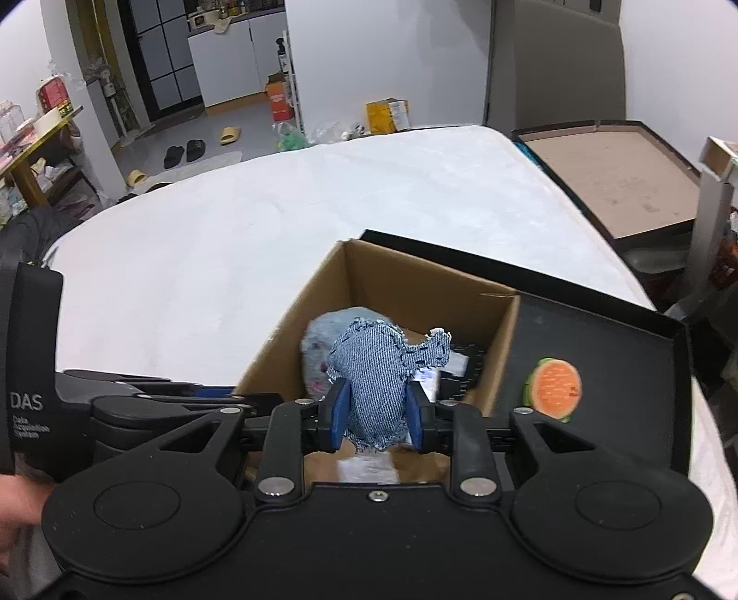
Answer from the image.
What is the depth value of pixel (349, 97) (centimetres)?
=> about 135 cm
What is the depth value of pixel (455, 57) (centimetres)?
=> about 127 cm
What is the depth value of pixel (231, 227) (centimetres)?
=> about 49 cm
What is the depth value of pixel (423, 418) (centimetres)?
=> about 10 cm
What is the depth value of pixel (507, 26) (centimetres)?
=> about 104 cm
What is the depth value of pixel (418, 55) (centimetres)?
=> about 124 cm
